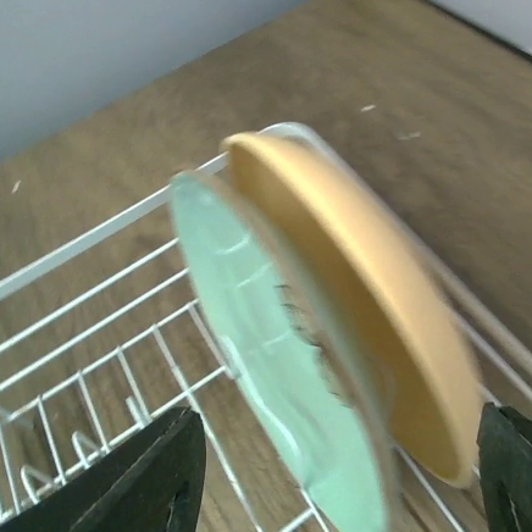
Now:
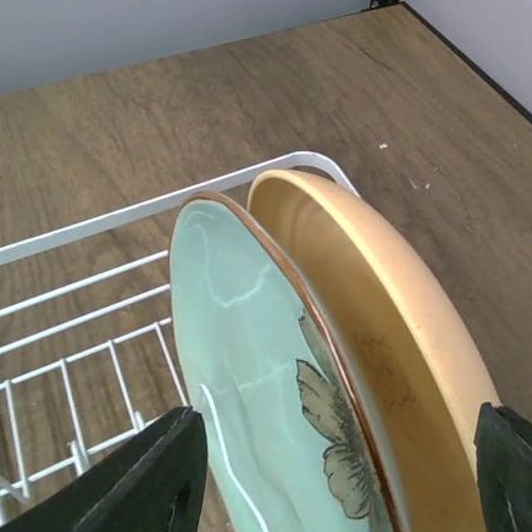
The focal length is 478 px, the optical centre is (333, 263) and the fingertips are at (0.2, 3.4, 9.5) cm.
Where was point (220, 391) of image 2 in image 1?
[249, 351]
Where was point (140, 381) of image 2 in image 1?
[187, 356]
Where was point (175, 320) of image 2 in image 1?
[201, 298]
